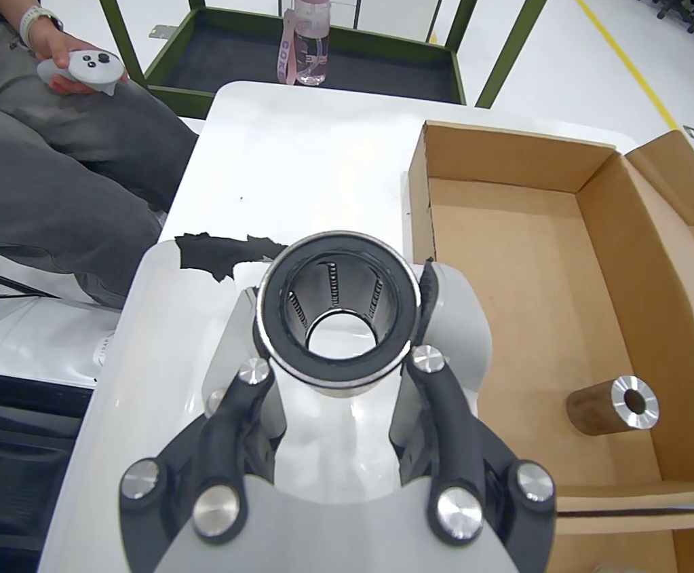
the surface at [398, 343] camera range:
3.9 inches
the surface at [266, 256] camera range:
7.9 inches
the surface at [184, 396] camera range:
9.9 inches
the surface at [47, 100] camera range:
17.7 inches
the surface at [579, 39] camera range:
75.8 inches
the surface at [287, 233] camera range:
12.9 inches
distance between the surface at [287, 233] and the surface at [398, 343]:
9.9 inches
